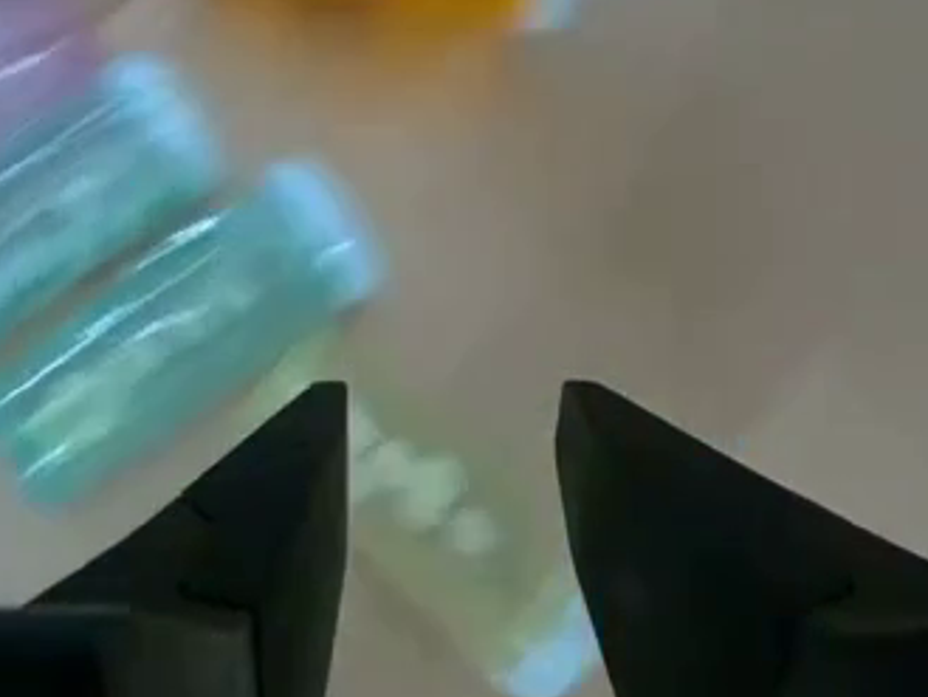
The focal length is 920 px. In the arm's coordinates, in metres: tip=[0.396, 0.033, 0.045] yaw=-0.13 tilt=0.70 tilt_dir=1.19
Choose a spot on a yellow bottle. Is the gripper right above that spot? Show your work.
Yellow bottle: at (441, 551)
Going straight down, the gripper lands at: (362, 483)
Error right in the picture ≈ 0.014 m
Error up in the picture ≈ -0.011 m
Picture right, in the arm's axes = (cos(yaw), sin(yaw)) = (cos(-0.13), sin(-0.13)) = (0.992, -0.130)
Picture up, in the arm's axes = (-sin(yaw), cos(yaw)) = (0.130, 0.992)
Move = error right * picture right + error up * picture up = 0.014 * (0.992, -0.130) + (-0.011) * (0.130, 0.992) = (0.012, -0.013) m
Goal = tip + move = (0.396, 0.033) + (0.012, -0.013) = (0.408, 0.020) m
Length of the move = sqrt(0.012^2 + (-0.013)^2) = 0.018 m
Lined up (within 0.02 m)? 0.018 < 0.02, so yes
